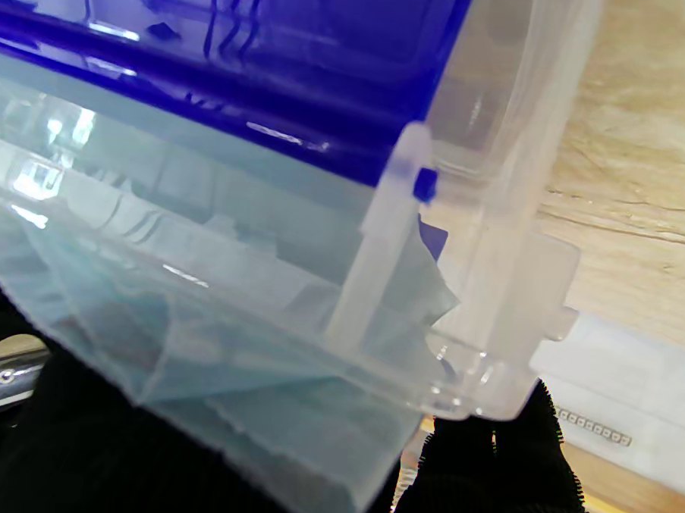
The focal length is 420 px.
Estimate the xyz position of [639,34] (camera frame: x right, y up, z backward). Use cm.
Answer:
(5.2, 3.9, -7.4)

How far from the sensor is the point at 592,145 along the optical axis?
4.44 inches

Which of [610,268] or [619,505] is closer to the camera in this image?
[610,268]

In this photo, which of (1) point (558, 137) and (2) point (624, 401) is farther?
(2) point (624, 401)

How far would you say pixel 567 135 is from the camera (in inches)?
4.45

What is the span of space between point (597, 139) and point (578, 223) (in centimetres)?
7.0

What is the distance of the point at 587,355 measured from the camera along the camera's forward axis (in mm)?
357

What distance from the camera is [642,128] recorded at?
0.319ft

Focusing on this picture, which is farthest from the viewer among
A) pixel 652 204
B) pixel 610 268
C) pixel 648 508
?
pixel 648 508

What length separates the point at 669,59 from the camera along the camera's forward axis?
0.076 metres

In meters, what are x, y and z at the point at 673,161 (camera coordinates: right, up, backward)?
(0.082, 0.023, -0.104)

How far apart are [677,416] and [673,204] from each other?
0.313 m

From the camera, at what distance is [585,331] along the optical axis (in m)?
0.360

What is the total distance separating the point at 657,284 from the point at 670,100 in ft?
0.504

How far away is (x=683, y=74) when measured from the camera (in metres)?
0.077

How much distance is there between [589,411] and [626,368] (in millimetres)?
48

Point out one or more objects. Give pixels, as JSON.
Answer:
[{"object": "film", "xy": [256, 383]}]

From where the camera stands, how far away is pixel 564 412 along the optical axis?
0.357 metres
